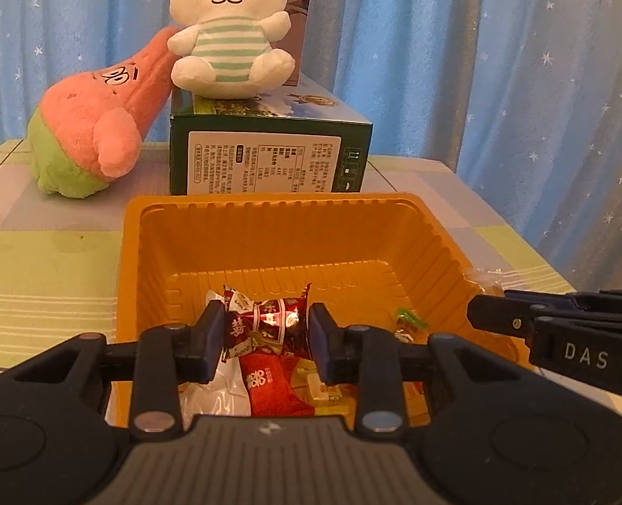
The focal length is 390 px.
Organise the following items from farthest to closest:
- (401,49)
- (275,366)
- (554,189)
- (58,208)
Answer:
(554,189), (401,49), (58,208), (275,366)

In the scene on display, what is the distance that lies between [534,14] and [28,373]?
0.873 m

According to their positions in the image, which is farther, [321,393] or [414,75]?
[414,75]

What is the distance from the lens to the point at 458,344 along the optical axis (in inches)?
3.75

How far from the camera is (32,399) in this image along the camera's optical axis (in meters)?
0.056

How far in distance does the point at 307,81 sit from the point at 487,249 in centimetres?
33.9

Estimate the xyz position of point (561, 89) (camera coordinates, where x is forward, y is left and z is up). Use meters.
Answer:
(0.617, -0.523, 0.311)

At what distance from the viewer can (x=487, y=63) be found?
62.8cm

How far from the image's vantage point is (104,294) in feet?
0.971

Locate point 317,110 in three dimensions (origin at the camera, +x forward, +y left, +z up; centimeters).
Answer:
(38.3, -0.9, 14.6)

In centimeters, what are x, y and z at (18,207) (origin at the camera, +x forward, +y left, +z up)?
(35.2, 33.4, 4.5)

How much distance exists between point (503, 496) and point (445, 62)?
70.5 cm

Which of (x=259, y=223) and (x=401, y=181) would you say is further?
(x=401, y=181)

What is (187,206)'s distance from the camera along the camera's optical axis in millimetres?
300

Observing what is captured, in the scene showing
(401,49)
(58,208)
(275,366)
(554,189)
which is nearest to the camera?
(275,366)

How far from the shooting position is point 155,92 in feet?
1.340

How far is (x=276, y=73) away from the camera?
1.090ft

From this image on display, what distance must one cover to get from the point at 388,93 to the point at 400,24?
0.141 m

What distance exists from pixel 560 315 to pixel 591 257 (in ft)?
3.437

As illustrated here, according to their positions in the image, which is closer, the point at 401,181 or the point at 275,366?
the point at 275,366

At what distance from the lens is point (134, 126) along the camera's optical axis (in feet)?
1.187

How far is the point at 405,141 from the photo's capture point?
0.740 m

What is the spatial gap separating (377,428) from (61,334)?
28.1 cm
